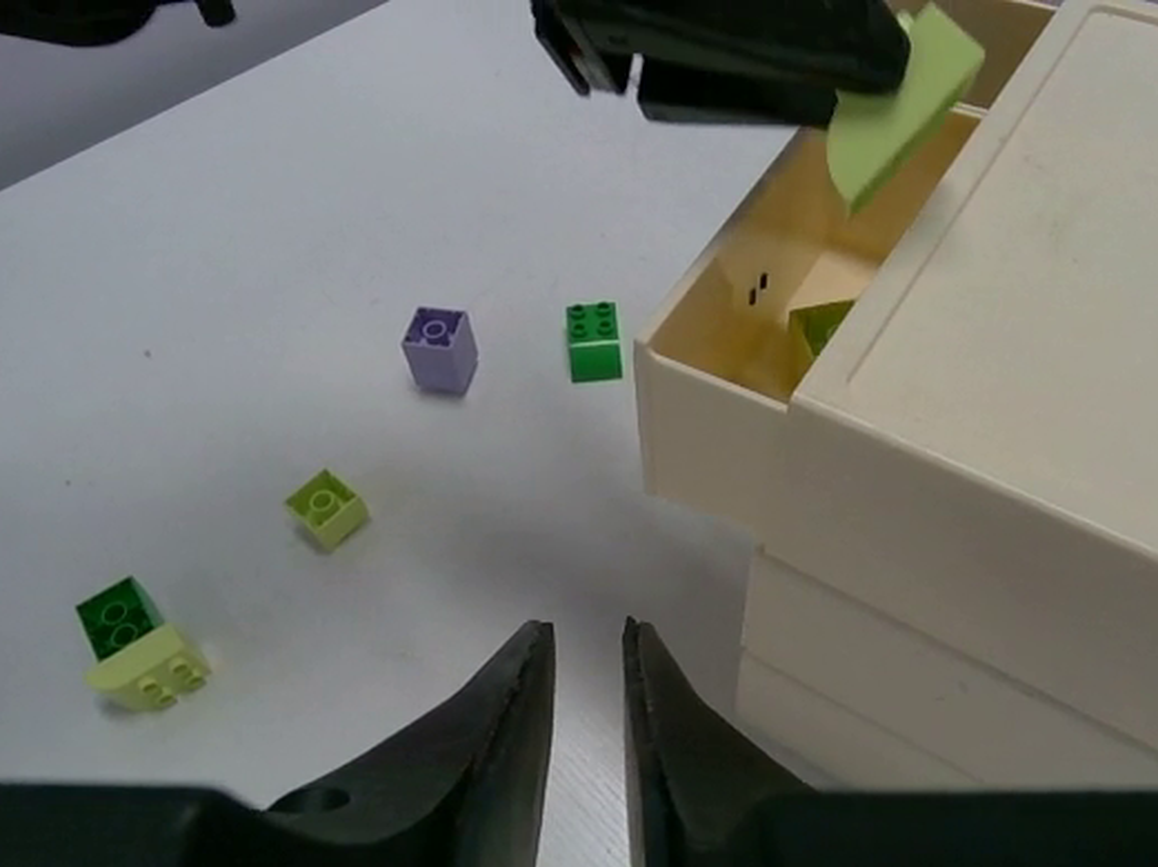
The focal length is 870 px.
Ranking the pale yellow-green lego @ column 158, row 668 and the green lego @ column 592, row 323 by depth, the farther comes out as the green lego.
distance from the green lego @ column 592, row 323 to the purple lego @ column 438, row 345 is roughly 10 centimetres
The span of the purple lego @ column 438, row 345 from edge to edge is 4 centimetres.
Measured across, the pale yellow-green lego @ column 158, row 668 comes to 5 centimetres.
